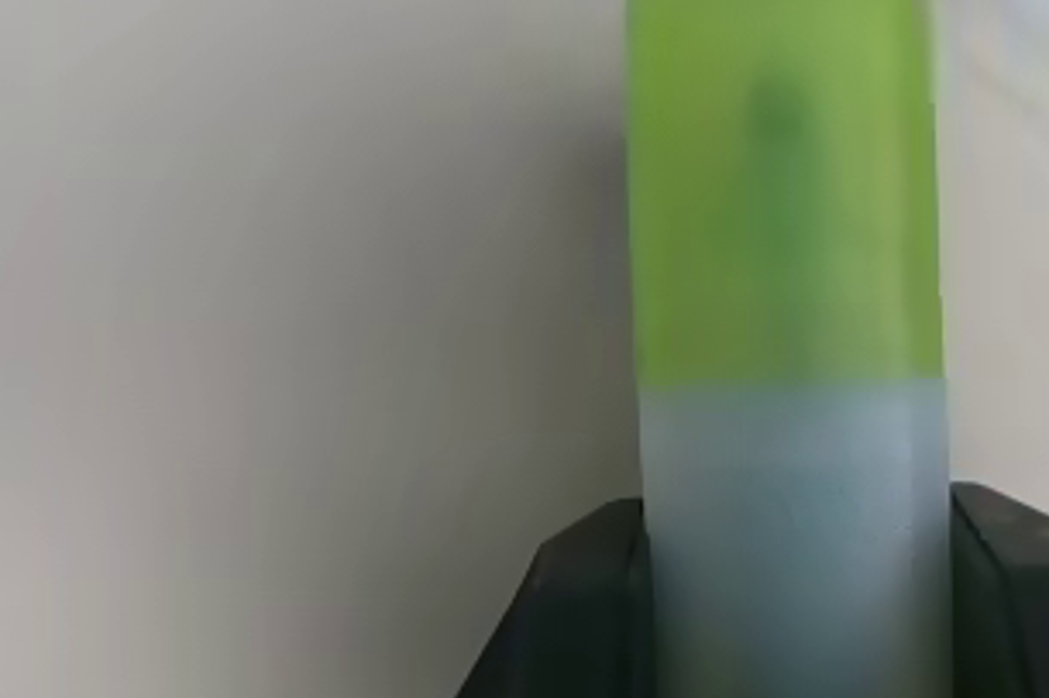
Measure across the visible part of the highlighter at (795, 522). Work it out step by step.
Physical span ≈ 2.4 cm
Edge pixels: (649, 528), (948, 516)
Apparent span = sqrt((948 - 649)^2 + (528 - 516)^2) = 299 px
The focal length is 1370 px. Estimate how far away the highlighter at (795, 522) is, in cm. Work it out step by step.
Depth = focal length * physical span / apparent span = 1370 * 2.4 / 299 = 11.0 cm
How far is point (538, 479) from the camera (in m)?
0.160
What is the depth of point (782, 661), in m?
0.108
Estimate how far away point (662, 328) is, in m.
0.110
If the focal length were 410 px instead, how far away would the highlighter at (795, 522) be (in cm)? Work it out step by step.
Depth = focal length * physical span / apparent span = 410 * 2.4 / 299 = 3.3 cm
